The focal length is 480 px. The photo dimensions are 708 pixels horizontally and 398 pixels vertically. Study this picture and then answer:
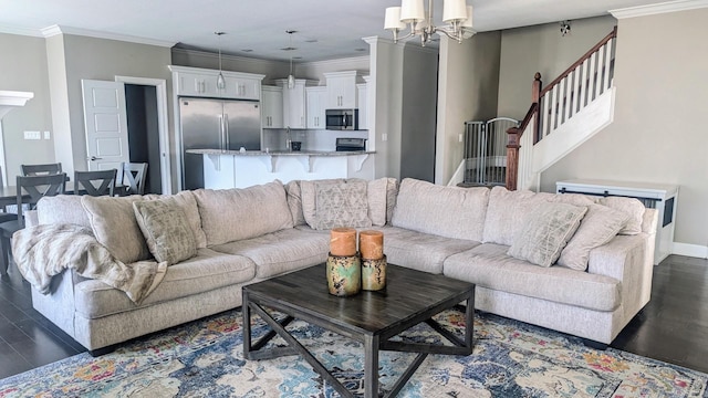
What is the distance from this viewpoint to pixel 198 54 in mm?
8414

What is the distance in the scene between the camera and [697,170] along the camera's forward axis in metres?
5.13

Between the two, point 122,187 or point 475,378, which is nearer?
point 475,378

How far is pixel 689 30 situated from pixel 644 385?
167 inches

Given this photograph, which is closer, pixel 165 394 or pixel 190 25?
pixel 165 394

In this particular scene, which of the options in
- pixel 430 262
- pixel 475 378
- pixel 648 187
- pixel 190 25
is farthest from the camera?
pixel 190 25

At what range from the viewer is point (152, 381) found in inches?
99.3

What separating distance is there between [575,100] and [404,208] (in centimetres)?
297

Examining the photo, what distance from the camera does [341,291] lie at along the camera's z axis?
2.55 meters

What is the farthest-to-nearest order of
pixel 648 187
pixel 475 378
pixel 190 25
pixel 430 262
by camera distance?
pixel 190 25 > pixel 648 187 > pixel 430 262 > pixel 475 378

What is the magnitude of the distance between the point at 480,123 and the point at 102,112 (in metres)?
5.45

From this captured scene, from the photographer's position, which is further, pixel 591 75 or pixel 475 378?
pixel 591 75

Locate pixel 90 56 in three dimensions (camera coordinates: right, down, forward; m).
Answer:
(-3.67, -1.98, 6.68)

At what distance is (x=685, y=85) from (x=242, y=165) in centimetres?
534

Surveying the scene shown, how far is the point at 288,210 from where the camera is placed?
4289mm

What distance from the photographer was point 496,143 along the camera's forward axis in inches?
305

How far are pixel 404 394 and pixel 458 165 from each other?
4.98 metres

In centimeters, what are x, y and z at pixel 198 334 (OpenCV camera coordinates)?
(-101, 88, 313)

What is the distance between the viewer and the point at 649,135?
5363 mm

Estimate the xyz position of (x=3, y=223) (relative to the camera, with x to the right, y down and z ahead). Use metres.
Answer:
(-3.23, 0.23, 4.42)

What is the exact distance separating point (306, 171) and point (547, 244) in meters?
3.85

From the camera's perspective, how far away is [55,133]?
22.3 feet

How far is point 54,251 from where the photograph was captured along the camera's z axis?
286 centimetres
